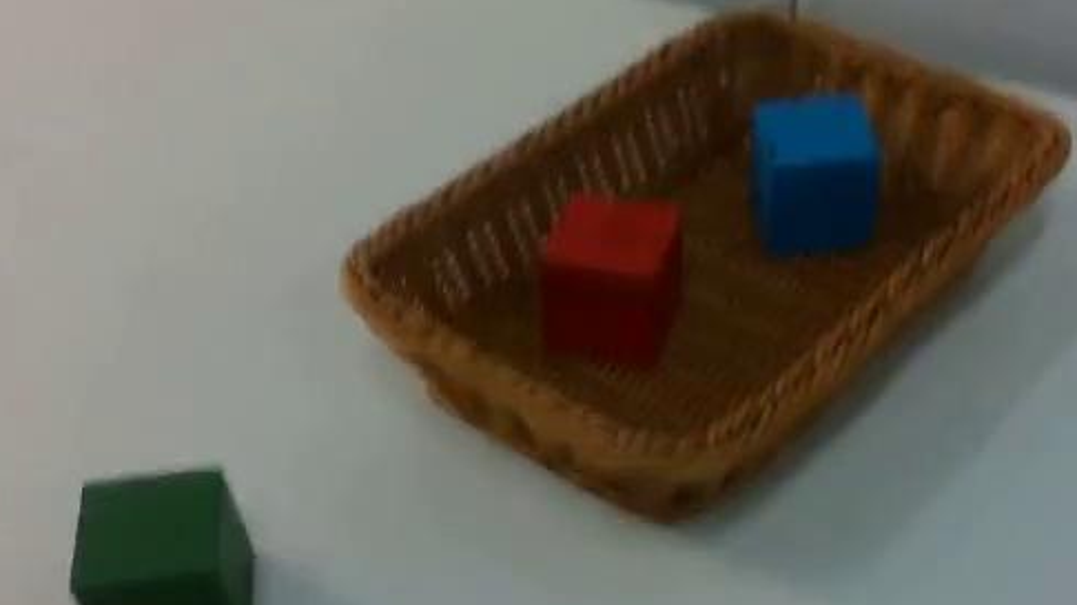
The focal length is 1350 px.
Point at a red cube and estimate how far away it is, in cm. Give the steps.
Pixel: (612, 273)
Endpoints: (603, 361), (615, 200)
Size in the image = √((615 - 603)² + (361 - 200)²) = 161 px
Real size ≈ 6.7 cm
Depth = focal length · real size / size in the image = 1350 · 6.7 / 161 = 56.2 cm
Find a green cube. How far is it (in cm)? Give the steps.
Pixel: (165, 564)
Endpoints: (71, 578), (253, 557)
Size in the image = √((253 - 71)² + (578 - 557)²) = 183 px
Real size ≈ 6.7 cm
Depth = focal length · real size / size in the image = 1350 · 6.7 / 183 = 49.4 cm
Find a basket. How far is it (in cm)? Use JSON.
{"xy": [466, 364], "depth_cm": 49.7}
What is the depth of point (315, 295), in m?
0.629
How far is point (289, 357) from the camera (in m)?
0.599
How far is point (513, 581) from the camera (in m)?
0.508
